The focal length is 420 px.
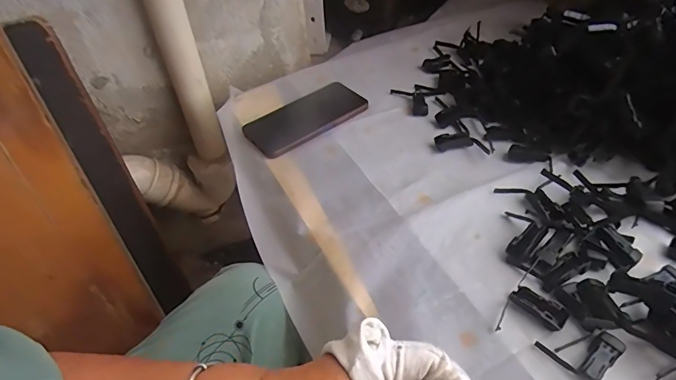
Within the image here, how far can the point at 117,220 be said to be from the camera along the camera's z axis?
2.269ft

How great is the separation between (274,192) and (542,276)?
300mm

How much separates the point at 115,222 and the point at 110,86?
0.697 feet

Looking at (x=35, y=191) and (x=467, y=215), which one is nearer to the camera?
(x=467, y=215)

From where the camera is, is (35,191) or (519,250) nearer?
(519,250)

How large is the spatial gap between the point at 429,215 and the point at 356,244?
3.34 inches

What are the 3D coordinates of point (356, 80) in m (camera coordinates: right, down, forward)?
(0.030, -0.165, 0.645)

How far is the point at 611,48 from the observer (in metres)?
0.47

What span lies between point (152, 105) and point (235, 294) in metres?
0.42

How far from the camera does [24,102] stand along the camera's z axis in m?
0.55

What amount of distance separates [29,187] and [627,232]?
729mm

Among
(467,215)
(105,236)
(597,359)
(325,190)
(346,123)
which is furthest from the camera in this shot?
(105,236)

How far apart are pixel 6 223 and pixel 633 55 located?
2.697ft

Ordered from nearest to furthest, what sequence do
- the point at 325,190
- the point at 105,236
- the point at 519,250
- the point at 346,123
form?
the point at 519,250, the point at 325,190, the point at 346,123, the point at 105,236

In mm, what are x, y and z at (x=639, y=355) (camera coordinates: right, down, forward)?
(246, 135, 331)

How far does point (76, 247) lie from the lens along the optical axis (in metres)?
0.67

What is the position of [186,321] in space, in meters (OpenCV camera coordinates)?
(-0.145, 0.126, 0.409)

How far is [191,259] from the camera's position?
92.9 centimetres

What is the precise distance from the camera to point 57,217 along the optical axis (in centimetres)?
63.1

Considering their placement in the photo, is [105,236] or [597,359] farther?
[105,236]

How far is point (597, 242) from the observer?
405 millimetres

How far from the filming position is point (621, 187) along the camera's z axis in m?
0.44

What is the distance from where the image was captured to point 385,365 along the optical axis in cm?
25.2
